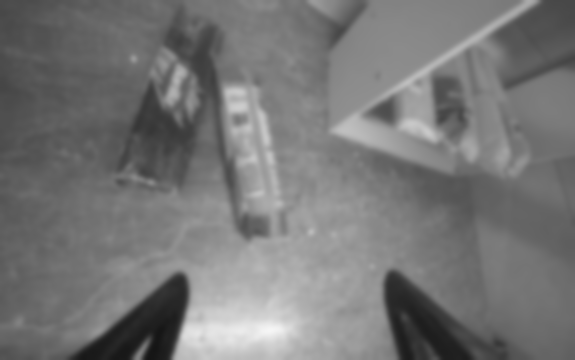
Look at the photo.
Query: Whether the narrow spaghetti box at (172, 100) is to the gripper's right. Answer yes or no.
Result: No.
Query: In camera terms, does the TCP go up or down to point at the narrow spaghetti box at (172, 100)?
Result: Up.
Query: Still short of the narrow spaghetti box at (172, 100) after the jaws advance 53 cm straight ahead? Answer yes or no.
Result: No.
